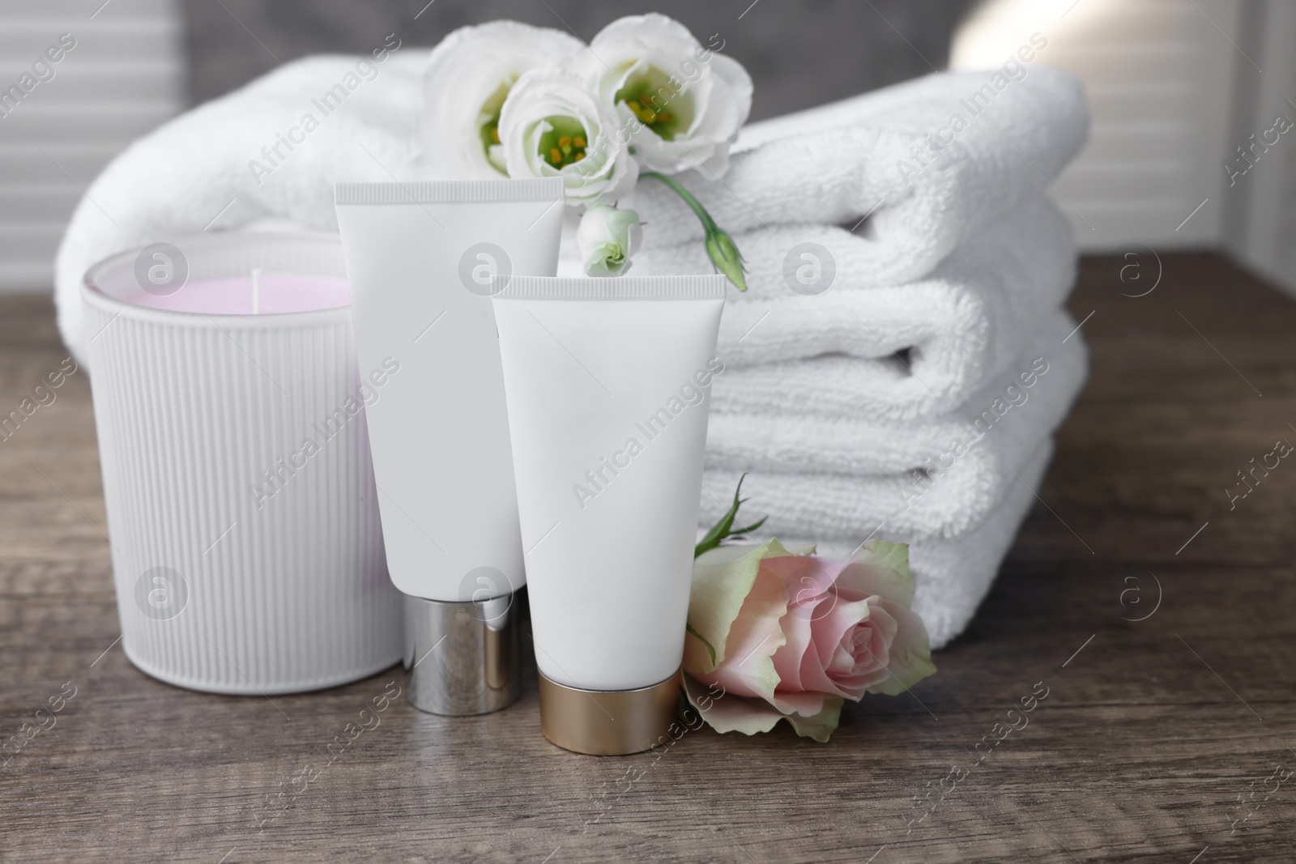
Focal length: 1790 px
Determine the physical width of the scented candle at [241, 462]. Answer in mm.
It measures about 69 mm.

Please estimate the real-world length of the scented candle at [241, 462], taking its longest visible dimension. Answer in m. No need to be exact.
Approximately 0.12 m.

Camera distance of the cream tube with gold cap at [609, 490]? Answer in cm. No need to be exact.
Approximately 42 cm.

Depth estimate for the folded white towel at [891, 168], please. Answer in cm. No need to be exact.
I'd say 47 cm.

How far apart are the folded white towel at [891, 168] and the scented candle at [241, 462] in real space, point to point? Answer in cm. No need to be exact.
approx 19 cm

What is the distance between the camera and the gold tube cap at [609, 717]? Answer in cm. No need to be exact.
Roughly 44 cm.

